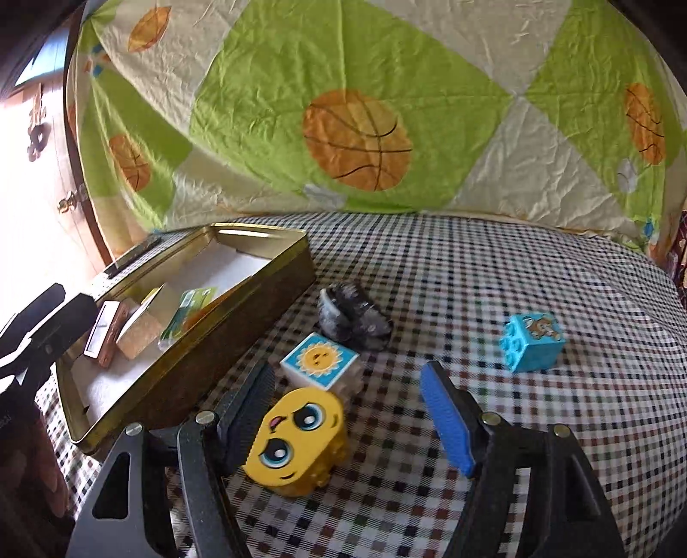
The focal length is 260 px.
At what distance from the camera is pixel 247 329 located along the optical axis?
0.203 metres

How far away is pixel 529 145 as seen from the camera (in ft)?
0.862

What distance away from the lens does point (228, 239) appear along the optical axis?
1.120ft

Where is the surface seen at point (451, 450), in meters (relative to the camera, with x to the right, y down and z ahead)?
(0.032, 0.047, 0.066)

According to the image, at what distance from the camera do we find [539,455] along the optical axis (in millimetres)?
48

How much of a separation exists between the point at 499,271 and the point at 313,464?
26.8 cm

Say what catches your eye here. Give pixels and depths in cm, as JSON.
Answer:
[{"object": "tin", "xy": [193, 344], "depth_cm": 15.6}, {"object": "blue block", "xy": [533, 341], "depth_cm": 14.3}, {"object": "checked cloth", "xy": [472, 279], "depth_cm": 25.5}, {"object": "sun-picture block", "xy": [320, 361], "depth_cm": 15.4}, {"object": "yellow face block", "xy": [296, 442], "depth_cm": 11.2}]

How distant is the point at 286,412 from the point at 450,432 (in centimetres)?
8.7

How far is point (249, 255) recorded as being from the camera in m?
0.333

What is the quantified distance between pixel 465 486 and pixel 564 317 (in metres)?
0.189

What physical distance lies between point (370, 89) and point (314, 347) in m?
0.333

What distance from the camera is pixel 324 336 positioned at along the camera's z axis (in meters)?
0.212

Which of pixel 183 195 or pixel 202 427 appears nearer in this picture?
pixel 202 427

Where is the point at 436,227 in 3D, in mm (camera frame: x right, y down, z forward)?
(131, -100, 363)

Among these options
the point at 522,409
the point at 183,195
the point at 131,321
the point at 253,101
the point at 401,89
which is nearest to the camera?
the point at 522,409

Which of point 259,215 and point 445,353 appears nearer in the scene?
point 445,353

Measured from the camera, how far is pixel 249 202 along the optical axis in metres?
0.449

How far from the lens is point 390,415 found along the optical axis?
152 millimetres
